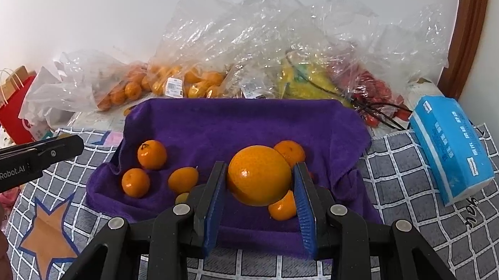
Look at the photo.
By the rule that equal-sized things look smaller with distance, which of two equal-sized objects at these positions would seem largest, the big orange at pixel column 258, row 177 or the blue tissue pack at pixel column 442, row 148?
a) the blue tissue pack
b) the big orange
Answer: b
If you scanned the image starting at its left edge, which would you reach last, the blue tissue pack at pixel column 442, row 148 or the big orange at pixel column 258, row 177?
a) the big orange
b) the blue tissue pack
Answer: b
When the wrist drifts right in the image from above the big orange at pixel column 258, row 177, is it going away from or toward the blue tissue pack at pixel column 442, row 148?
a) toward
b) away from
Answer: a
